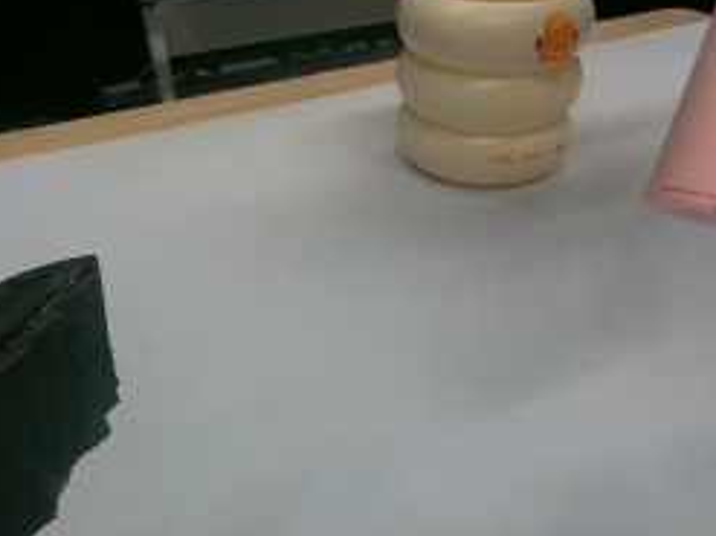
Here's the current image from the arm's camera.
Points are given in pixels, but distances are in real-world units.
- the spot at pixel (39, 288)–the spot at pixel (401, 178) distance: 30.5 cm
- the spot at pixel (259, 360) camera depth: 25.3 cm
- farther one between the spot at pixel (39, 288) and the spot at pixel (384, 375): The spot at pixel (384, 375)
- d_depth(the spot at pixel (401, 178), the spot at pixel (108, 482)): 15.7 cm
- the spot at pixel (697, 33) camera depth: 56.8 cm
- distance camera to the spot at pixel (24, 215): 34.4 cm
